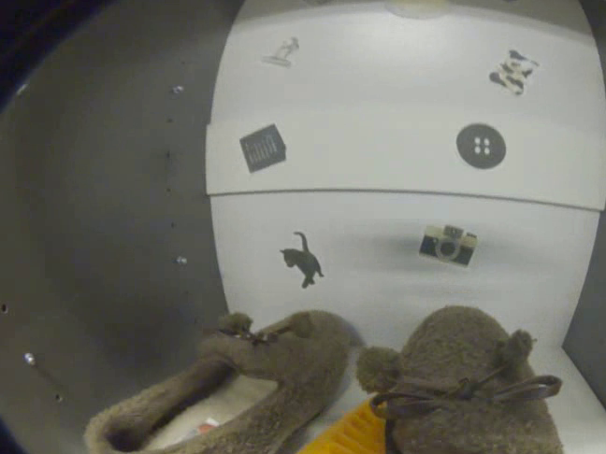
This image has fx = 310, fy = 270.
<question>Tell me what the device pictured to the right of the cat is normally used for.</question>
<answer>It is a camera, which is normally used for taking photographs.</answer>
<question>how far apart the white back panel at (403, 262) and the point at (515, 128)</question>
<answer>15.4 centimeters</answer>
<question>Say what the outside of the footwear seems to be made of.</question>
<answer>It seems to be made of soft, fuzzy brown fabric.</answer>
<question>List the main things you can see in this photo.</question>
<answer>There is a pair of brown slippers, an orange ridged object, and a white panel with small pictures including a cat, a camera and a button, next to a grey wall.</answer>
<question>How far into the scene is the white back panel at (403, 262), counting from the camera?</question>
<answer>23.0 centimeters</answer>
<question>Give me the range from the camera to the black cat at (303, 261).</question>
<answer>25.8 centimeters</answer>
